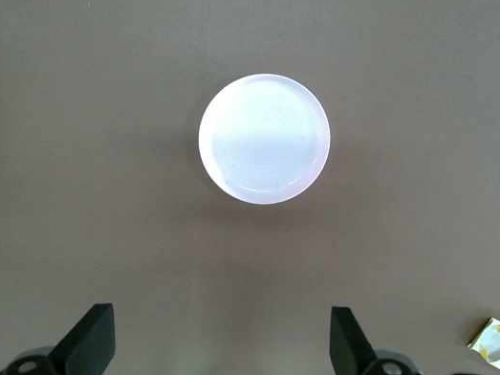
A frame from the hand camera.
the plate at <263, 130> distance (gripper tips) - 15.3 in
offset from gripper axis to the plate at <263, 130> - right 1.3 in and up 3.5 in
